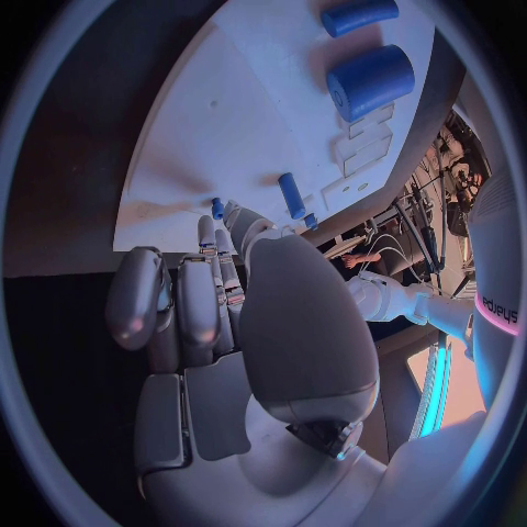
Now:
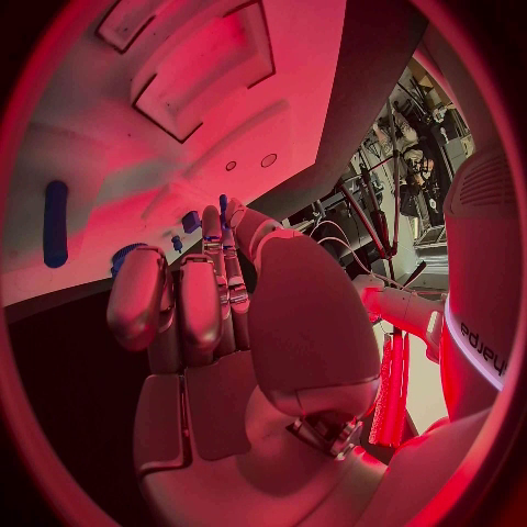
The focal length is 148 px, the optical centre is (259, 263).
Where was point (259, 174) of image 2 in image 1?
[352, 194]
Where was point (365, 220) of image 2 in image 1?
[416, 235]
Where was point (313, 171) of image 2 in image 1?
[380, 193]
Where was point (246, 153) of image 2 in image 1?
[353, 182]
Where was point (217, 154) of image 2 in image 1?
[342, 181]
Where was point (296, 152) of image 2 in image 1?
[375, 181]
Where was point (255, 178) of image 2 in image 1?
[349, 196]
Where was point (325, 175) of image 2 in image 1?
[386, 195]
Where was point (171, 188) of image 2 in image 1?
[312, 195]
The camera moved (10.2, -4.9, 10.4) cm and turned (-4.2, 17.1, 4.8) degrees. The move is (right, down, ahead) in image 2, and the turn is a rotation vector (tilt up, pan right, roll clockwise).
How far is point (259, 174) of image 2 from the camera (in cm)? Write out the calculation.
Same point in image 1: (352, 194)
Lens distortion: too large to triangulate
Depth ≈ 19.8 cm
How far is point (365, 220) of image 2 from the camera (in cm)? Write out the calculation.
Same point in image 1: (416, 235)
Lens distortion: too large to triangulate
Depth ≈ 52.8 cm
